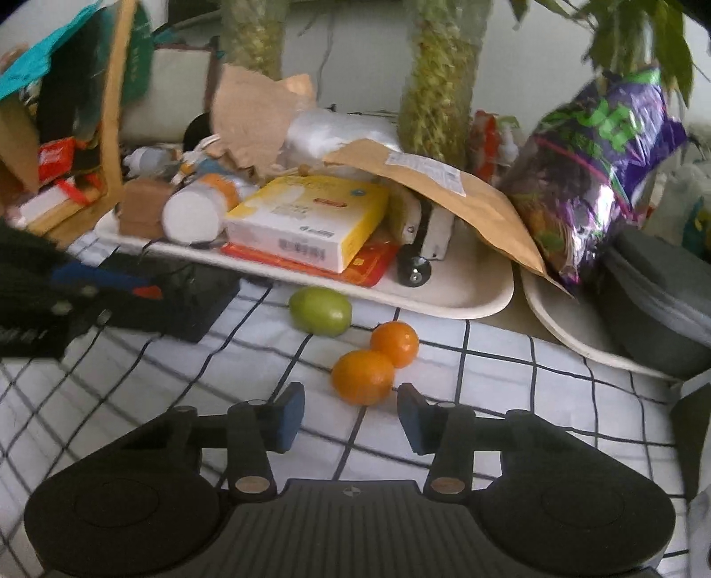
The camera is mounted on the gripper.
Is the green fruit at pixel (319, 310) too wide for fingers limited to a 6 cm opening? Format: JSON -> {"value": false}
Is the width of the orange fruit at pixel (364, 376) larger than 6 cm? Format: JSON -> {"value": false}
